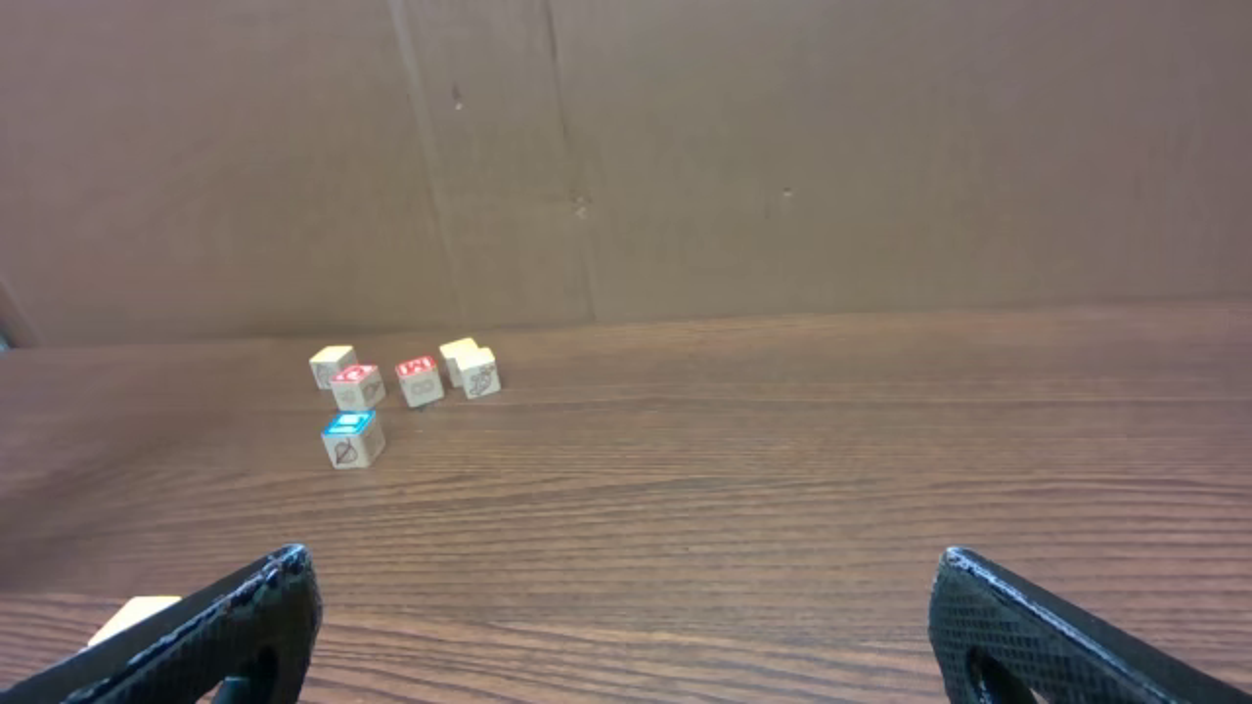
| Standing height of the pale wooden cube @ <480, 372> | 3.1cm |
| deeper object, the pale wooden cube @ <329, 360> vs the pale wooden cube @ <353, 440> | the pale wooden cube @ <329, 360> |
